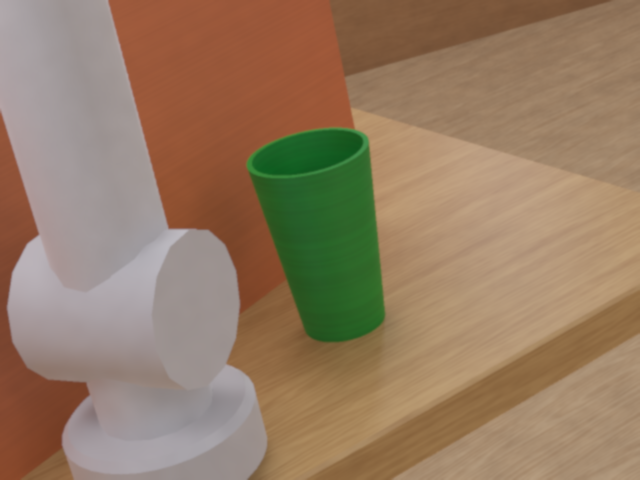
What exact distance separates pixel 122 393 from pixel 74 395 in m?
0.097

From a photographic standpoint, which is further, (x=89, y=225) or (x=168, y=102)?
(x=168, y=102)

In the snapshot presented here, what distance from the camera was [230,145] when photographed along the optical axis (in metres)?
0.751

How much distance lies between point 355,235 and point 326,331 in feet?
0.202

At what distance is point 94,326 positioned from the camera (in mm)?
567

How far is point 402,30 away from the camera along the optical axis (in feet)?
11.661

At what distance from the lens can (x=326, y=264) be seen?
2.274 ft

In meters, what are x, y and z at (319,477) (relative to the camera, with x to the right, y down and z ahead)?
(0.000, 0.114, 0.615)

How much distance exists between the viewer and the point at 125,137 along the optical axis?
1.813 feet

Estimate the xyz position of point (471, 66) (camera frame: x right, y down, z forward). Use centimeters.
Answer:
(40.4, -46.2, 341.9)

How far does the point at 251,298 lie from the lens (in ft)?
2.562

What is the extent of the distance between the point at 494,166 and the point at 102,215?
410mm

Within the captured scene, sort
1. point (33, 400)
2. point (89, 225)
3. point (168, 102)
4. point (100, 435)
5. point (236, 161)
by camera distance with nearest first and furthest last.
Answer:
point (89, 225), point (100, 435), point (33, 400), point (168, 102), point (236, 161)

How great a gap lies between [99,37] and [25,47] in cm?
3.1

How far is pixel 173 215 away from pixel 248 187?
63mm

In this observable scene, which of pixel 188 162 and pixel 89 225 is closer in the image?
pixel 89 225

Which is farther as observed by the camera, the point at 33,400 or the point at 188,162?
the point at 188,162

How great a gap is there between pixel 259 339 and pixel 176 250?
0.602ft

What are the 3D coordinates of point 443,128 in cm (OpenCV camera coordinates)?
(29.3, -26.5, 304.6)

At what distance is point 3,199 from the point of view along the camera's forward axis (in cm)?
62.9

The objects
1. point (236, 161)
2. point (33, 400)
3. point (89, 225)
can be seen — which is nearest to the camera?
point (89, 225)

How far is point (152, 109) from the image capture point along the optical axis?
699 millimetres

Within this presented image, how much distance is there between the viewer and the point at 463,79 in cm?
333.7
